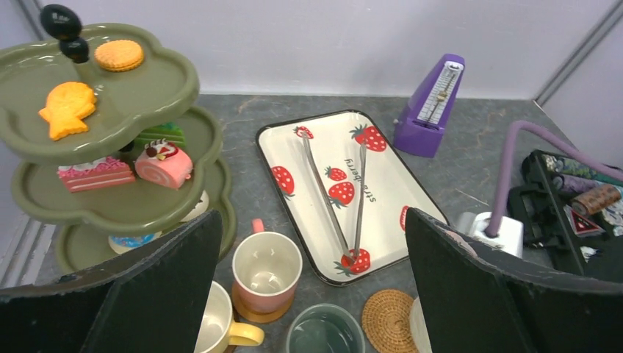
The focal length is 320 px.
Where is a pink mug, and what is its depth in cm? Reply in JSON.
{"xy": [267, 262], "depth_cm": 44.4}
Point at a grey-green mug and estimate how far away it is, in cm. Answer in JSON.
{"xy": [325, 331], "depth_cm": 42.3}
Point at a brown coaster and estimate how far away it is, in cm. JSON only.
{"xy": [386, 312], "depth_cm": 46.5}
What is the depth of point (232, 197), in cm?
55.2
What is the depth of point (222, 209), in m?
0.522
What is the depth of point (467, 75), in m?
0.820
